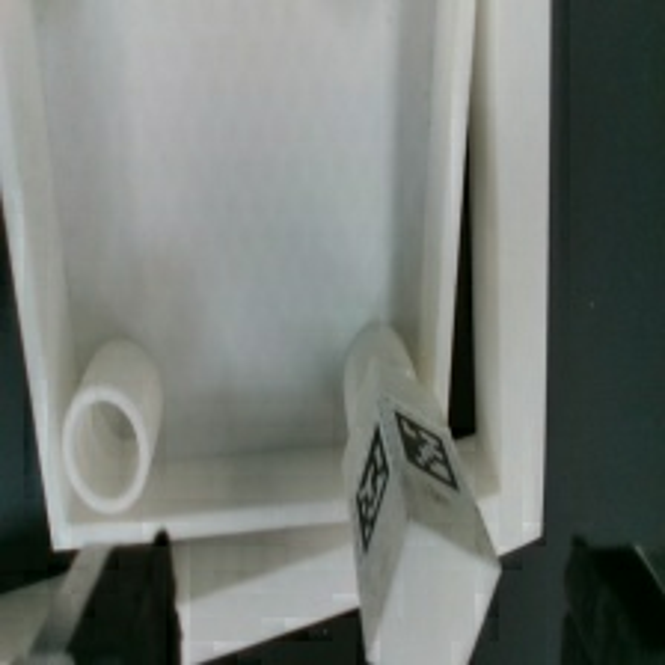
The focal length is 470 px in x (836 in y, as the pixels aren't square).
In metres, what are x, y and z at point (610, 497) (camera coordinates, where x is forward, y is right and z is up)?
(0.254, 0.147, -0.052)

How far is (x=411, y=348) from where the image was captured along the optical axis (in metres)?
0.215

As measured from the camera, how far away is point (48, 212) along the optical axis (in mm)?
183

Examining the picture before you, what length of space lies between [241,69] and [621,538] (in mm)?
244

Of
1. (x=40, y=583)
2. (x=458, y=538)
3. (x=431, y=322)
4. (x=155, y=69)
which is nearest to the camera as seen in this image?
(x=458, y=538)

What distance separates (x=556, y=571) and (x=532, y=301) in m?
0.115

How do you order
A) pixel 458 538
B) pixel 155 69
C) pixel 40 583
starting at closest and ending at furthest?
pixel 458 538 < pixel 155 69 < pixel 40 583

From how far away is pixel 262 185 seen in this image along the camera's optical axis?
19.5 centimetres

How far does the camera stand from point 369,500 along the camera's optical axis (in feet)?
0.537

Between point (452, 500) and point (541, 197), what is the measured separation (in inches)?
3.18

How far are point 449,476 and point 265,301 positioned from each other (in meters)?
0.091

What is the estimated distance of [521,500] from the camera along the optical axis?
0.699 feet

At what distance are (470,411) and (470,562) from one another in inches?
3.97

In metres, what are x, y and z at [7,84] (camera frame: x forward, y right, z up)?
(0.161, -0.114, 0.047)

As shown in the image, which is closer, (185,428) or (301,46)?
(301,46)

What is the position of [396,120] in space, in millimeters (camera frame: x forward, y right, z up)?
(196, 25, 49)

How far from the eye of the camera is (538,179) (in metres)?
0.181

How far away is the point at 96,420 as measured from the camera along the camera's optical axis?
0.642ft

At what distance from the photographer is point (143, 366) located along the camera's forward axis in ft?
0.653

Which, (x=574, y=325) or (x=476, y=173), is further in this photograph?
(x=574, y=325)

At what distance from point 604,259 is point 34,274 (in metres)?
0.244

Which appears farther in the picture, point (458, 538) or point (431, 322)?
point (431, 322)

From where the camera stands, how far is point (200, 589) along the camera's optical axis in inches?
8.14
